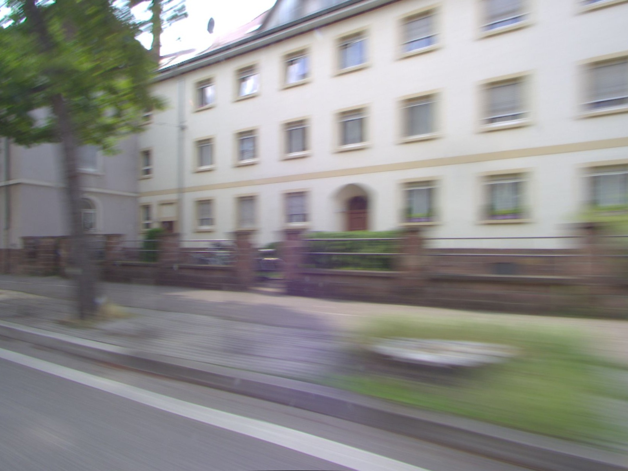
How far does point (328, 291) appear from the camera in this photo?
9.15 meters

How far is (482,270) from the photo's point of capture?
13.1 meters

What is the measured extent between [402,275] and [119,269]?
993 cm

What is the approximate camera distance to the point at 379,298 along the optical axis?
8569mm

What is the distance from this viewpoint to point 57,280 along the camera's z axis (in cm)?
1397

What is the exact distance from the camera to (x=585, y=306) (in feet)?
22.5

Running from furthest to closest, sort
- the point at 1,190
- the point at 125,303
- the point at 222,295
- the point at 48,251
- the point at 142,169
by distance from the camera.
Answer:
the point at 142,169, the point at 1,190, the point at 48,251, the point at 222,295, the point at 125,303

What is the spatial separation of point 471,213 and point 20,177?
1899 centimetres

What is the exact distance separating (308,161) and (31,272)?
13.0 metres

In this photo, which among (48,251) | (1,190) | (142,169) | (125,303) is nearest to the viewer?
(125,303)

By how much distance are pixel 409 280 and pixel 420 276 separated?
238 mm

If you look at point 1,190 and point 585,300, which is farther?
point 1,190

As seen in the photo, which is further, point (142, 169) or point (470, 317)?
point (142, 169)

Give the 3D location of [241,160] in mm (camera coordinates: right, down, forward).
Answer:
(-3539, -3525, 18721)

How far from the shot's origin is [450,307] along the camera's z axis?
25.8ft

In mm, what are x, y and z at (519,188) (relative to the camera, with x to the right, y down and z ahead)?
(6795, -1502, 13194)

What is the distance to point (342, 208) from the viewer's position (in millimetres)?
16305

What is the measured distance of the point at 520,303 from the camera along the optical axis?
7.30 m

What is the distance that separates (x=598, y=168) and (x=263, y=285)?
10.5 meters

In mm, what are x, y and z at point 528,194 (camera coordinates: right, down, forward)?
(6788, -1234, 12596)

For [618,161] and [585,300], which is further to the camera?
[618,161]

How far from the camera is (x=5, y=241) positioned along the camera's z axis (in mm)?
17420

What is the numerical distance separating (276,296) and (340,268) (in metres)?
1.75
